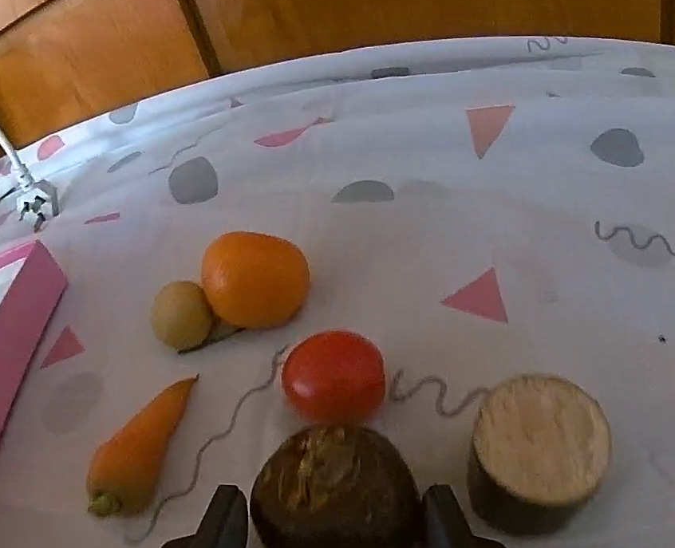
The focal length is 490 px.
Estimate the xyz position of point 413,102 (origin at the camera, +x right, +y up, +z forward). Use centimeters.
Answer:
(4.8, 11.1, 29.9)

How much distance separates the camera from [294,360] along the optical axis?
0.465 ft

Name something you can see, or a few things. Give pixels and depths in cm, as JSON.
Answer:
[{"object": "tan ball", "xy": [183, 313], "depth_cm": 17.5}, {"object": "dark round fruit", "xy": [334, 498], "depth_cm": 9.7}, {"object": "pale-topped cylinder", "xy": [539, 451], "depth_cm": 9.8}, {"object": "patterned cloth", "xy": [623, 193], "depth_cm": 20.1}, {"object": "tomato", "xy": [334, 374], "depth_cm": 13.5}, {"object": "carrot", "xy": [143, 444], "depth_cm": 13.7}]

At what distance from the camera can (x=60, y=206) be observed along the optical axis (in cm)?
34.0

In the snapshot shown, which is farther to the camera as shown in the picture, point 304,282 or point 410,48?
point 410,48

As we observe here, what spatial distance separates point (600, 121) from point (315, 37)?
9.23 inches

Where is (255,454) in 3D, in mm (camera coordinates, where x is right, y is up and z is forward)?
(-25, -54, 140)

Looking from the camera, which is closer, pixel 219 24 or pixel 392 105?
pixel 392 105

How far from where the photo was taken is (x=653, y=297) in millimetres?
155

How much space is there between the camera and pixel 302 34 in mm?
364

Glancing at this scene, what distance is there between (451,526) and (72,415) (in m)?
0.15

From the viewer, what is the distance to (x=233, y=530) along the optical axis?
0.09 meters

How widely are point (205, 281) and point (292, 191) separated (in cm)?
9.0

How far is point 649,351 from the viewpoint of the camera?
0.14 meters

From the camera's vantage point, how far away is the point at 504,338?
0.512 feet

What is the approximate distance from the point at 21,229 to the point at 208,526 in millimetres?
342

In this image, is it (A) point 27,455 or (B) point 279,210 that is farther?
(B) point 279,210

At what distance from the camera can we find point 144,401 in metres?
0.17
